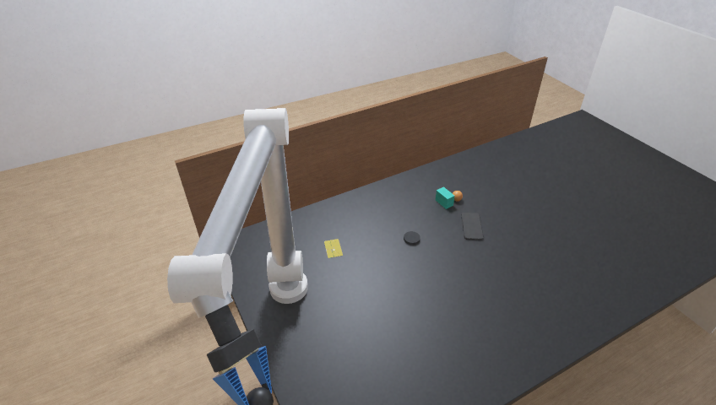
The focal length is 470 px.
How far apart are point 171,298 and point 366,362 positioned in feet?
2.13

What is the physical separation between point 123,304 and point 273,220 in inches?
58.42

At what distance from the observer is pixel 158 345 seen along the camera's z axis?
2.21 meters

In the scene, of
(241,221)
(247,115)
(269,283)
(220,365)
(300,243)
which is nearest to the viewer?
(220,365)

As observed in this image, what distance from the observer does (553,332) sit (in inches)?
56.29

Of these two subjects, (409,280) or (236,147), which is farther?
(236,147)

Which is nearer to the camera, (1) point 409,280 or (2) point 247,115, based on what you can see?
(2) point 247,115

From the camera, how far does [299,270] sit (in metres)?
1.45

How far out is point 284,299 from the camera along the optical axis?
150.3 cm

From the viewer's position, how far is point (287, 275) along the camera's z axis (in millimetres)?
1455

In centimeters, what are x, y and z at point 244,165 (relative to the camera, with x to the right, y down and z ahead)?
(-26.6, -8.6, 110.3)

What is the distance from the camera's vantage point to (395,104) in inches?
87.67

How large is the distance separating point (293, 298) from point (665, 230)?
1398 millimetres

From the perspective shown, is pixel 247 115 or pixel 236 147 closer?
pixel 247 115

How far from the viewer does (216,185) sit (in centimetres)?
199.9

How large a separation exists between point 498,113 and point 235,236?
79.41 inches

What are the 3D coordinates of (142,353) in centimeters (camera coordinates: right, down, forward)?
(-100.1, 69.9, 218.1)

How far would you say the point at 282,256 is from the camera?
1426 millimetres

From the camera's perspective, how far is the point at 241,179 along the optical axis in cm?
107.7

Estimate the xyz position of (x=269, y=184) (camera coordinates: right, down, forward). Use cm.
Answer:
(-24.2, -5.0, 129.1)

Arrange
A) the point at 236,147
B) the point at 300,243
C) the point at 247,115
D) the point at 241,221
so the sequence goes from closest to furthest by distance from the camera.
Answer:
the point at 241,221, the point at 247,115, the point at 300,243, the point at 236,147

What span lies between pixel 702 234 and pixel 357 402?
1.43 metres

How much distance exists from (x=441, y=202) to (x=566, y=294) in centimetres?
57.5
